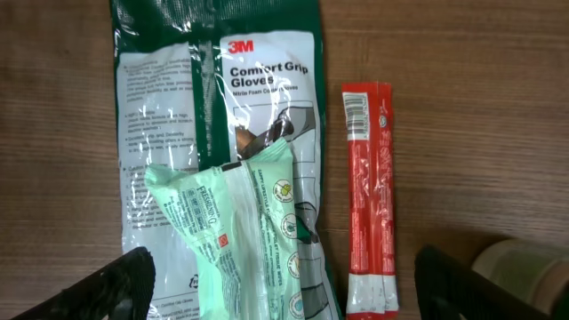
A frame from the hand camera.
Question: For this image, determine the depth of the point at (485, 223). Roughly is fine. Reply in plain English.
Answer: The distance from the camera to the point at (485, 223) comes out to 7 inches.

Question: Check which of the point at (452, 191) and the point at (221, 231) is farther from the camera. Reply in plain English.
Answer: Comparing the point at (452, 191) with the point at (221, 231), the object at greater depth is the point at (452, 191).

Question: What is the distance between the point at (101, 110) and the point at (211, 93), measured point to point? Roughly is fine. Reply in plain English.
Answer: The straight-line distance between the point at (101, 110) and the point at (211, 93) is 3 inches.

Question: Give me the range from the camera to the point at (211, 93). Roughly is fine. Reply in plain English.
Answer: From the viewpoint of this photo, the point at (211, 93) is 7 inches away.

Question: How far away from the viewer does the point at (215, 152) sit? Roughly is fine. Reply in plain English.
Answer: The photo places the point at (215, 152) at a depth of 7 inches.

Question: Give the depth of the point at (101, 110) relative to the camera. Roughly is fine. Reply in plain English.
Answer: Measured from the camera, the point at (101, 110) is 8 inches away.

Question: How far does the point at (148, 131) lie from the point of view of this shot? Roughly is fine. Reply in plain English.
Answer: The photo places the point at (148, 131) at a depth of 7 inches.

